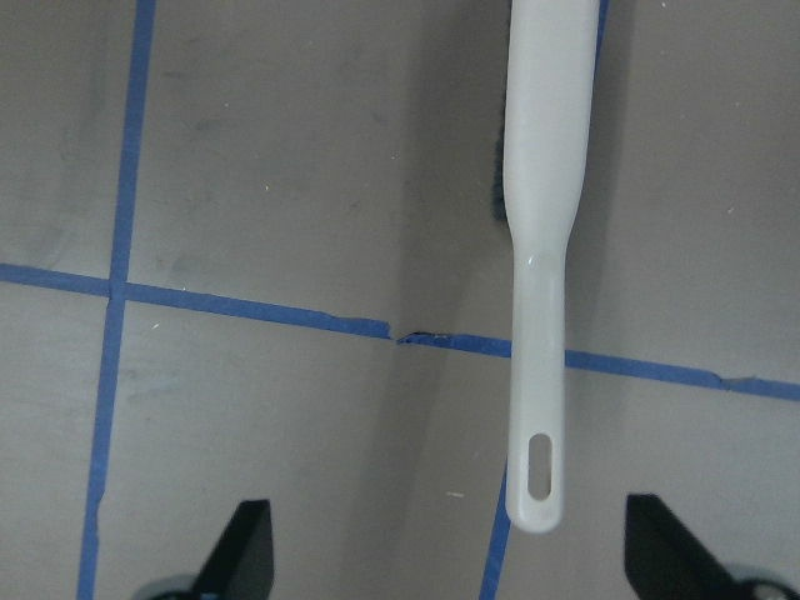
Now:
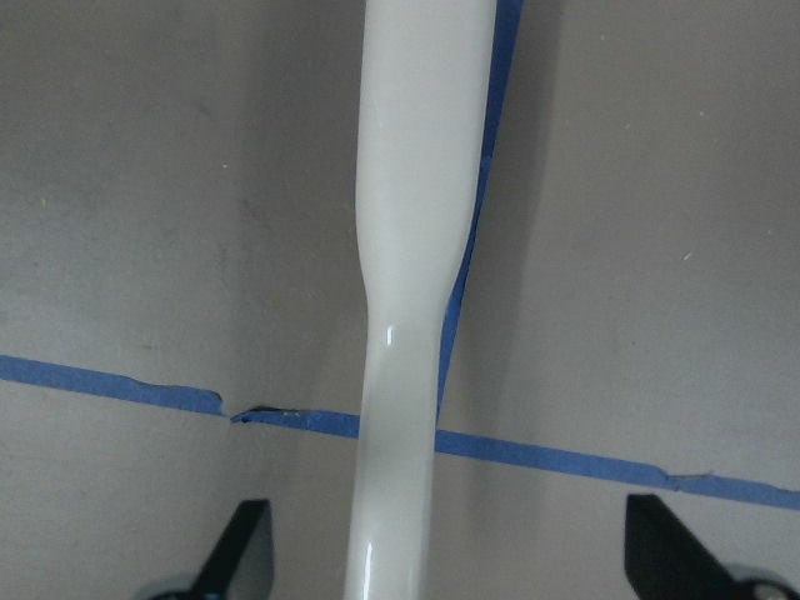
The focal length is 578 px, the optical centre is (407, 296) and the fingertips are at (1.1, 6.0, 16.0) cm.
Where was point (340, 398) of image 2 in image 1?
[475, 324]
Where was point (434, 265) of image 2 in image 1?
[561, 212]
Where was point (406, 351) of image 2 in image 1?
[545, 272]
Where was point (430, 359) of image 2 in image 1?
[560, 277]
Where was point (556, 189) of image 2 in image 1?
[630, 164]
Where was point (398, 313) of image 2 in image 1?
[537, 246]
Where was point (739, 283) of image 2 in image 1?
[770, 230]
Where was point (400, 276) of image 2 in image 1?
[538, 221]
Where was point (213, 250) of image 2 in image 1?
[384, 218]
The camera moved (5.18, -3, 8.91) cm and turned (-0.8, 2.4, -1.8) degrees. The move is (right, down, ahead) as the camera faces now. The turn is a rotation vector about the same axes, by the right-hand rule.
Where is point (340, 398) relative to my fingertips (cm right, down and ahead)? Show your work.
In image 1: (475, 324)
Lens distortion: small
Without the rotation = (475, 324) rotated by (0.8, -2.4, 1.8) degrees = (450, 318)
Disparity in x = 450 - 340 = 110 px
Pixels from centre = 450 - 407 = 43 px
Depth = (focal length * move right - pixels from centre * move ahead) / disparity = (578 * 5.18 - 43 * 8.91) / 110 = (2994.04 - 383.13) / 110 = 2610.91 / 110 = 23.7 cm
Right of the camera = (x - centre x) * depth / focal length = (340 - 407) * 23.7 / 578 = -2.7 cm
Down from the camera = (y - centre y) * depth / focal length = (398 - 296) * 23.7 / 578 = 4.2 cm
From the fingertips = (right, down, depth) - fingertips = (-2.7, 4.2, 23.7) - (1.1, 6.0, 16.0) = (-3.8, -1.8, 7.7) cm
Would the fingertips close on that exact spot? no
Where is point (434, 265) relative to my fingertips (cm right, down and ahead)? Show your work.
In image 1: (561, 212)
Lens distortion: small
Without the rotation = (561, 212) rotated by (0.8, -2.4, 1.8) degrees = (538, 209)
Disparity in x = 538 - 434 = 104 px
Pixels from centre = 538 - 407 = 131 px
Depth = (focal length * move right - pixels from centre * move ahead) / disparity = (578 * 5.18 - 131 * 8.91) / 104 = (2994.04 - 1167.21) / 104 = 1826.83 / 104 = 17.6 cm
Right of the camera = (x - centre x) * depth / focal length = (434 - 407) * 17.6 / 578 = 0.8 cm
Down from the camera = (y - centre y) * depth / focal length = (265 - 296) * 17.6 / 578 = -0.9 cm
From the fingertips = (right, down, depth) - fingertips = (0.8, -0.9, 17.6) - (1.1, 6.0, 16.0) = (-0.3, -6.9, 1.6) cm
Would the fingertips close on that exact spot? no
